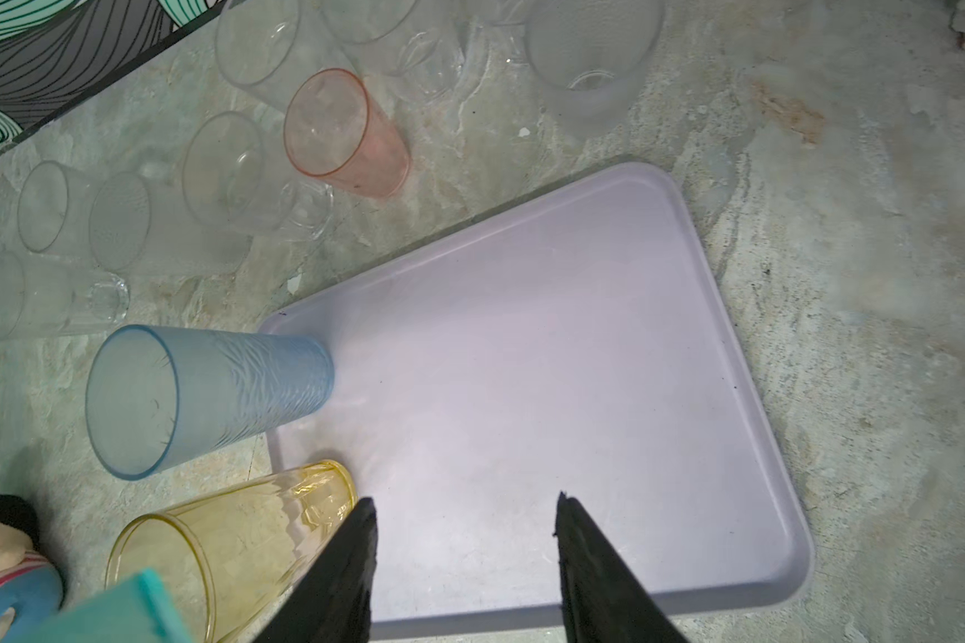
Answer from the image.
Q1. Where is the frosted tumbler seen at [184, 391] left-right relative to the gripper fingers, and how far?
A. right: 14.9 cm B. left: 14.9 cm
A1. B

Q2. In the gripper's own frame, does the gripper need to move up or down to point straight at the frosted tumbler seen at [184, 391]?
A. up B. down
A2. B

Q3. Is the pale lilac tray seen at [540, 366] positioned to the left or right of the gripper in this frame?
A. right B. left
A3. A

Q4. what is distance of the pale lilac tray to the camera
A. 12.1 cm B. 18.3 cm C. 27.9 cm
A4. C

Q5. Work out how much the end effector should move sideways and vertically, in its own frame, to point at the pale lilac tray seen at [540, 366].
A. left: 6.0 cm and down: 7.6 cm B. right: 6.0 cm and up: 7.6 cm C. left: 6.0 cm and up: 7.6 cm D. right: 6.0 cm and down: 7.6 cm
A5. D

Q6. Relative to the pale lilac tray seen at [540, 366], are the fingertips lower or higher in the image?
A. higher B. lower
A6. B

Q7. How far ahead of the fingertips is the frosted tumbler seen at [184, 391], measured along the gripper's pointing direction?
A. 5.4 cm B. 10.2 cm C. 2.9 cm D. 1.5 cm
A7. B

